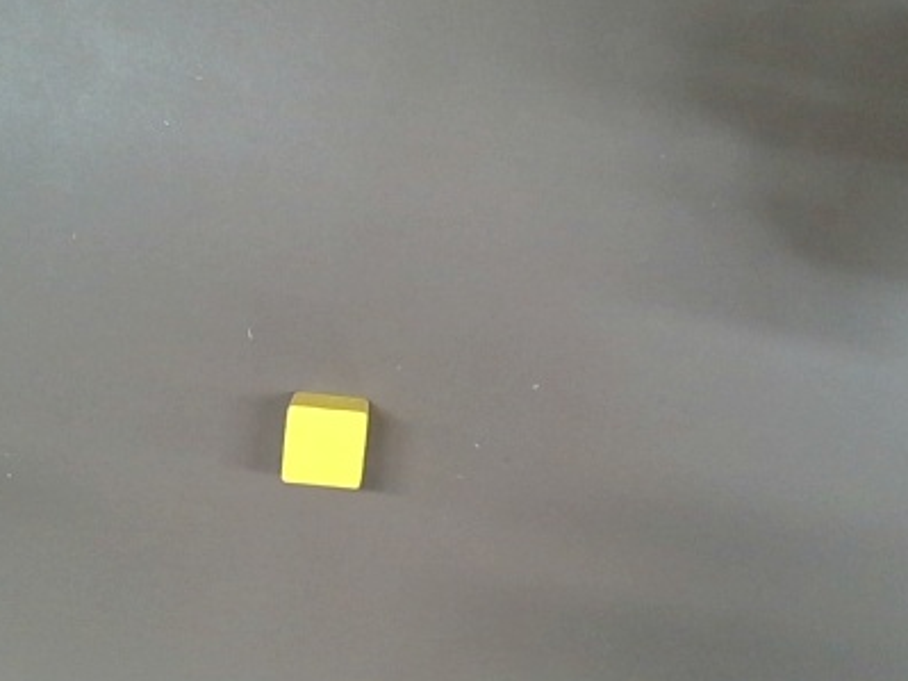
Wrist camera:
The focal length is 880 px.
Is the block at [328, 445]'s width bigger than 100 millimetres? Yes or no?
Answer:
no
